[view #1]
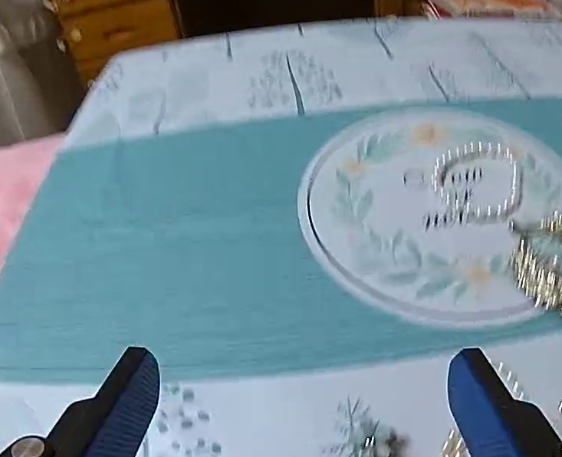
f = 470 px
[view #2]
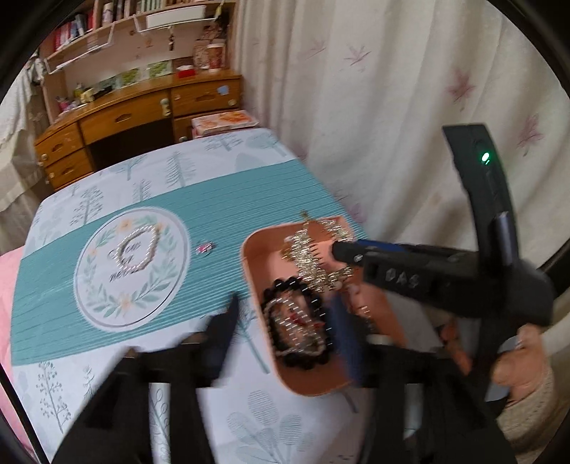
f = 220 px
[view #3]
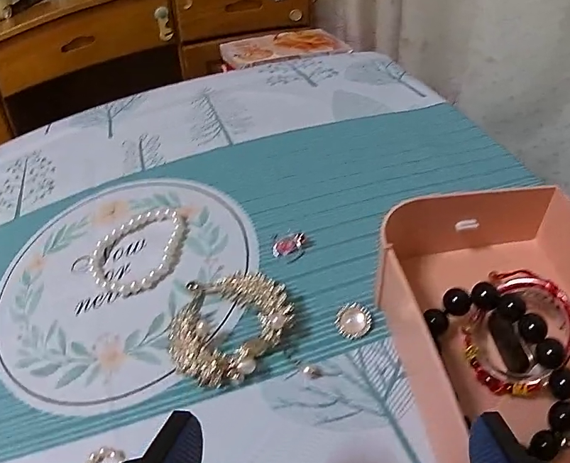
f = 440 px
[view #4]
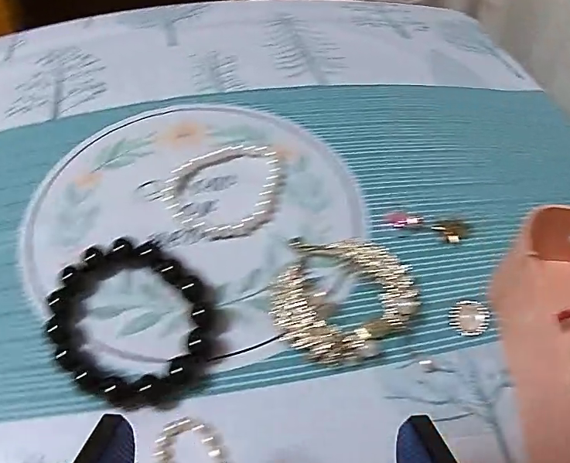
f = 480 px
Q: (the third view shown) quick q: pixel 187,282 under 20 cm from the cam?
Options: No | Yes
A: No
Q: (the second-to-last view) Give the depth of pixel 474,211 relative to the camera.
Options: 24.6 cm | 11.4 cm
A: 24.6 cm
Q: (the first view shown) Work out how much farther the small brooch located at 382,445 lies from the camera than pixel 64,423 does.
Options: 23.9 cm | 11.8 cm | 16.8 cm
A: 11.8 cm
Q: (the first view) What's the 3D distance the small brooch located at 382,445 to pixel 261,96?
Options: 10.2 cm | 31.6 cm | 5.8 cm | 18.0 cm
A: 31.6 cm
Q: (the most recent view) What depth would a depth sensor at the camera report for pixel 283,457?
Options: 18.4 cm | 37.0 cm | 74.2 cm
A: 18.4 cm
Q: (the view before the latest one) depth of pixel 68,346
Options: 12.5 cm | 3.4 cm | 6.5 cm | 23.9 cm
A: 23.9 cm
